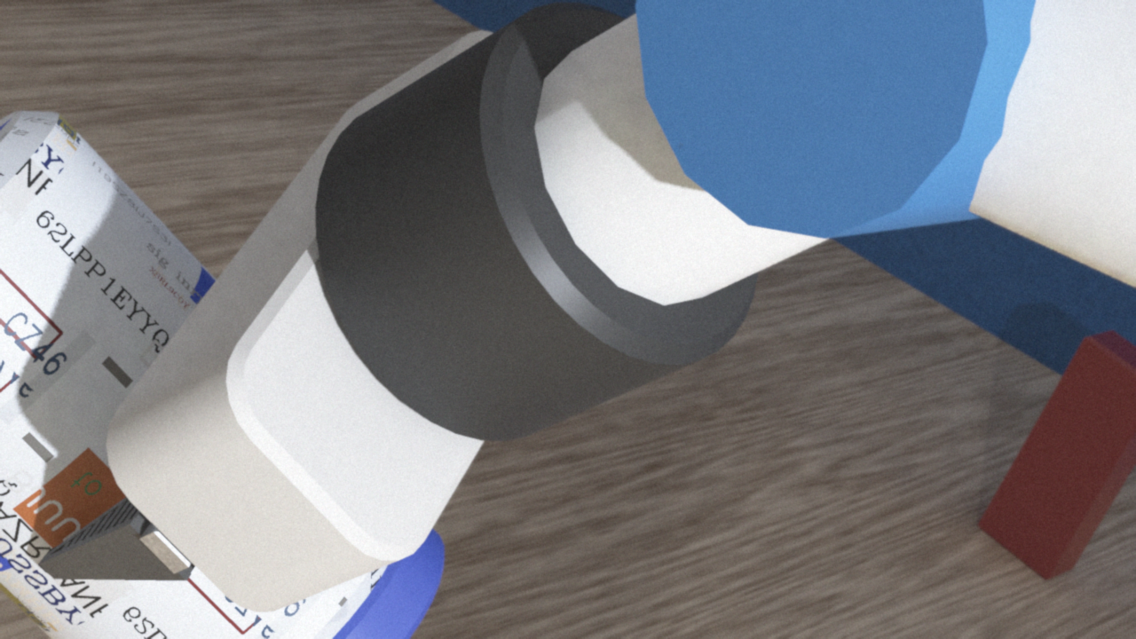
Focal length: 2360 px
Of point 1012,435 and point 339,273, which one is farther from the camera? Tell me briefly. That's point 1012,435.
Of point 1013,471 and point 18,617, which one is farther from the camera? Tell me briefly. That's point 1013,471.
Of point 1031,538 and point 1044,70, which one is farther from the camera? Tell me briefly. That's point 1031,538.
Find the depth of point 879,338. Tell me briefly. The depth is 3.04 m.
